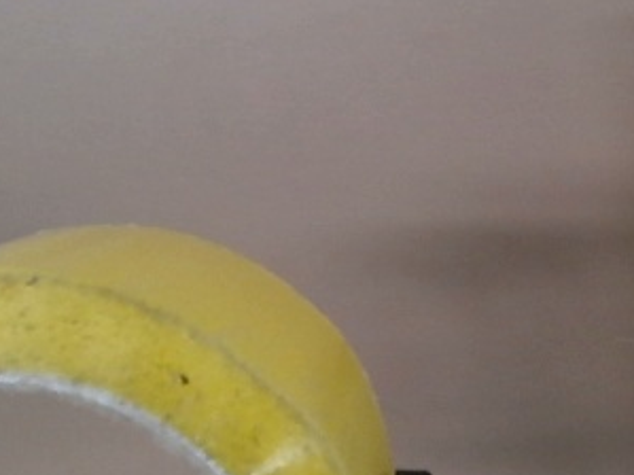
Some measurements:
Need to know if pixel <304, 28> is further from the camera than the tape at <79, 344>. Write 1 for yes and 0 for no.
1

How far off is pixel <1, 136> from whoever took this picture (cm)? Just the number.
39.6

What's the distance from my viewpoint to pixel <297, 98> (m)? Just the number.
0.357

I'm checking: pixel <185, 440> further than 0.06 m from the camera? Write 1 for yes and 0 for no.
1

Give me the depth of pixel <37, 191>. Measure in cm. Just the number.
39.9

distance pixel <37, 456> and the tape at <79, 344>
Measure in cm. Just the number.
34.8

